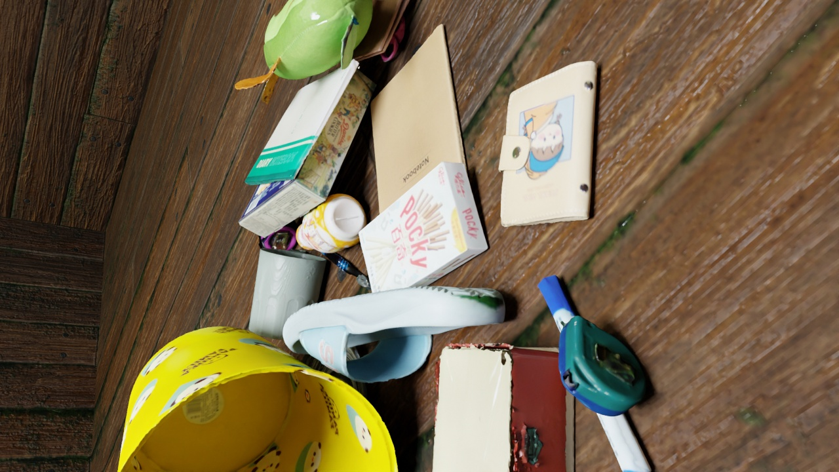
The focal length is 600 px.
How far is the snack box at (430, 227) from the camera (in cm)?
56.9
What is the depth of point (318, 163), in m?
0.732
